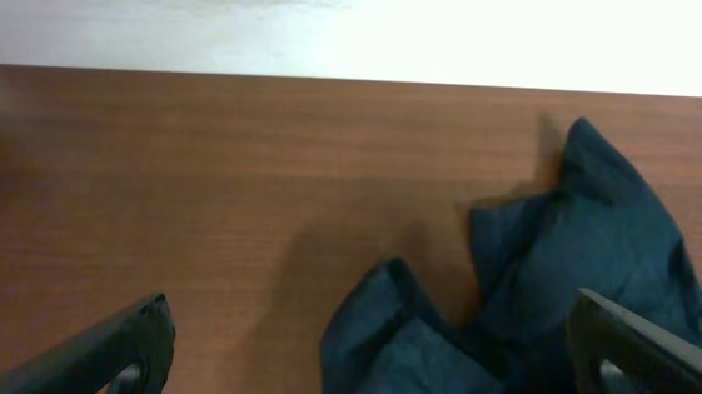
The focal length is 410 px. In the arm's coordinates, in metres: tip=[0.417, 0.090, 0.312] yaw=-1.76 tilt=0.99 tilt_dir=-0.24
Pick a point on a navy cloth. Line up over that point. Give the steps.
Navy cloth: at (590, 237)
Spot straight below the gripper: (343, 381)
Gap right in the image ~ 0.255 m
Gap up in the image ~ 0.138 m
Image right, in the arm's axes = (cos(yaw), sin(yaw)) = (cos(-1.76), sin(-1.76)) = (-0.188, -0.982)
Image up, in the arm's axes = (-sin(yaw), cos(yaw)) = (0.982, -0.188)
Move = gap right * image right + gap up * image up = 0.255 * (-0.188, -0.982) + 0.138 * (0.982, -0.188) = (0.088, -0.276) m
New position = tip + move = (0.417, 0.090) + (0.088, -0.276) = (0.505, -0.186) m
Distance to move = sqrt(0.088**2 + (-0.276)**2) = 0.290 m
Already lined up (within 0.02 m)? 0.290 >= 0.02, so no
